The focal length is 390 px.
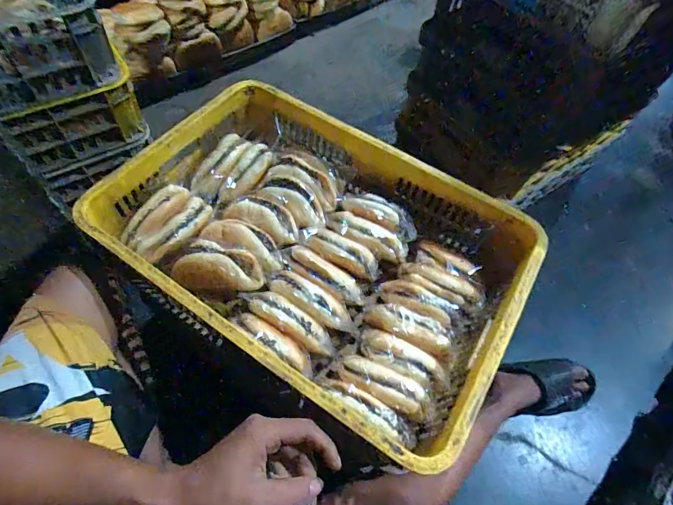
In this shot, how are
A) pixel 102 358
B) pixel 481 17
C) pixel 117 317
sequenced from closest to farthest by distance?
pixel 102 358 < pixel 117 317 < pixel 481 17

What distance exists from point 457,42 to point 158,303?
911 millimetres

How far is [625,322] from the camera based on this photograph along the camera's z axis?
1.142 metres

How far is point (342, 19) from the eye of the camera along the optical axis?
1.554 metres

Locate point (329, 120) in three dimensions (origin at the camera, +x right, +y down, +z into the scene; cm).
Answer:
(-1.4, -23.4, 68.7)

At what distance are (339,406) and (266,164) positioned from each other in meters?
0.458

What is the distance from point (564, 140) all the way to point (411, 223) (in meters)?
0.617

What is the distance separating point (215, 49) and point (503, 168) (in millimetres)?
1017

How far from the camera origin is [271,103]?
2.422 ft

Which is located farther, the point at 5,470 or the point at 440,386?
the point at 440,386

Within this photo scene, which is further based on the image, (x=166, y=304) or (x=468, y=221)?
(x=468, y=221)

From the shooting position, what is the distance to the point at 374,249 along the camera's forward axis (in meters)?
0.640

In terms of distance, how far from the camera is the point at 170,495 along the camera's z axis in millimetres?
302

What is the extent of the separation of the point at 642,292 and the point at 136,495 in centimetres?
135.7

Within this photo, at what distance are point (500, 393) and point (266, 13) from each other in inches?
54.30

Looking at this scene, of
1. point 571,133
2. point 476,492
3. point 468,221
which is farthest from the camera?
point 571,133

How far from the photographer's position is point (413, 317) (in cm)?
58.5

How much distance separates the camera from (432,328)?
1.892ft

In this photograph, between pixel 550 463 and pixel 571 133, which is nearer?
pixel 550 463

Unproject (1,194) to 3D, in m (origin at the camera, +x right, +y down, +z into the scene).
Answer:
(-0.589, -0.102, 0.652)

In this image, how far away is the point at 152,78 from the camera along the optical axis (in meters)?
1.222

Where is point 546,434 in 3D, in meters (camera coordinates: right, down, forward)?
(0.455, 0.395, 0.867)

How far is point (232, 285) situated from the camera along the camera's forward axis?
62.3 centimetres
